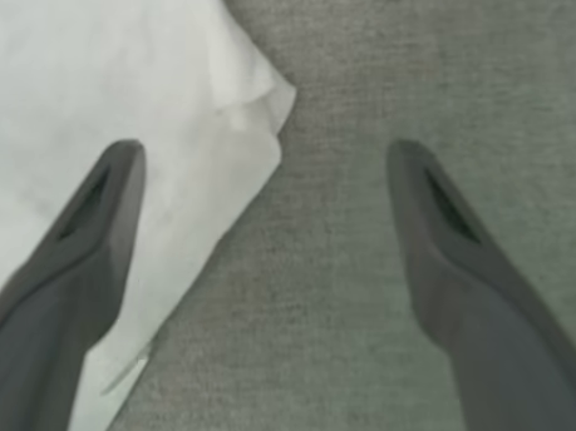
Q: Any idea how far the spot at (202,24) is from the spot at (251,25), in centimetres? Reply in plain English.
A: It comes to 1.3 centimeters.
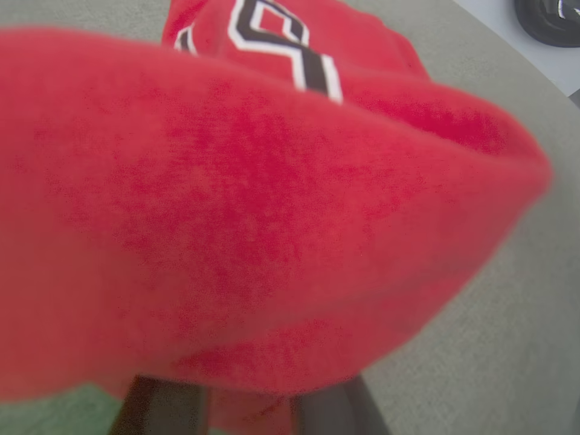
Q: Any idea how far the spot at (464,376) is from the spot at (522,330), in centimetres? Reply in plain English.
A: It comes to 5.7 centimeters.
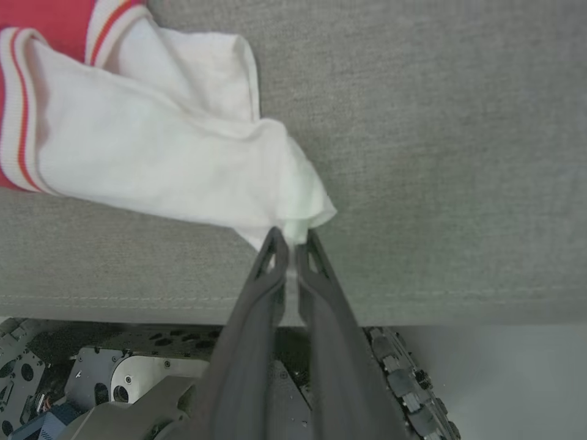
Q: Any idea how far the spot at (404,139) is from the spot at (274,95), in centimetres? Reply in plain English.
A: It comes to 5.5 centimeters.
